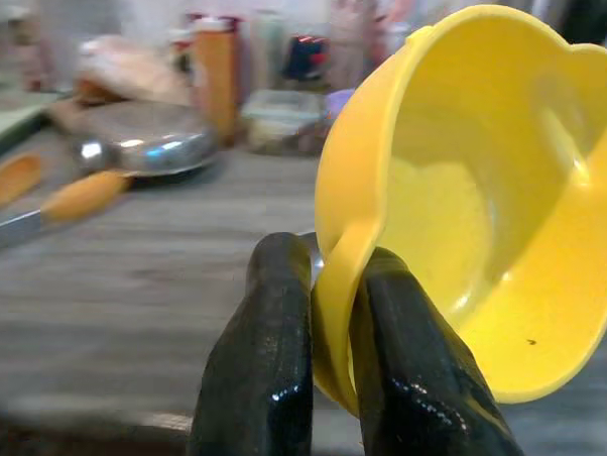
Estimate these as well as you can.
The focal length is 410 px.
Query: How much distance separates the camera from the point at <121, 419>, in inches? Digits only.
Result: 8.7
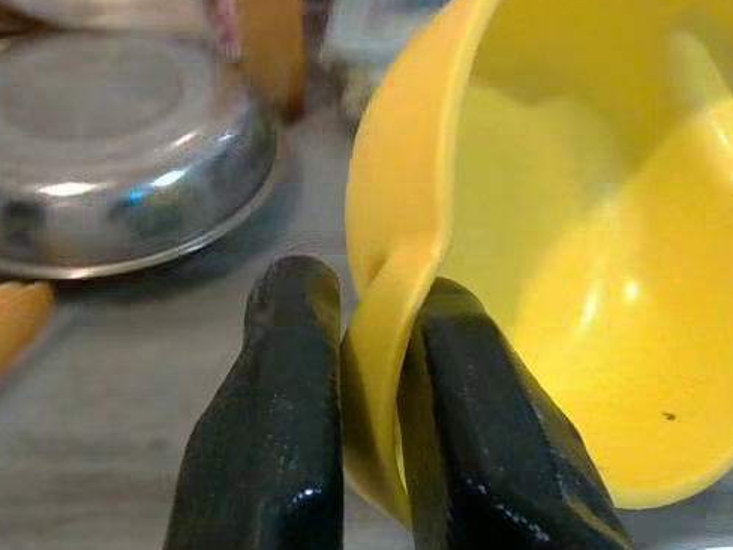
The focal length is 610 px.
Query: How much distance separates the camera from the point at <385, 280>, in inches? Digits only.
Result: 3.3
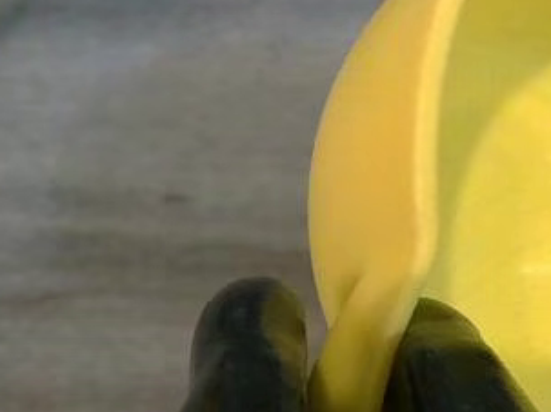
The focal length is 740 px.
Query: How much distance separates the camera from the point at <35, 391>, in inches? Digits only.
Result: 6.3
